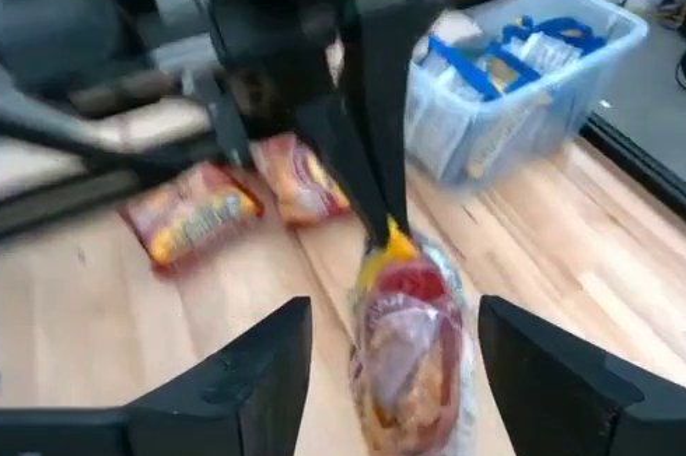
The real width of the red Maruchan packet at <195, 211> is roughly 12.1cm.
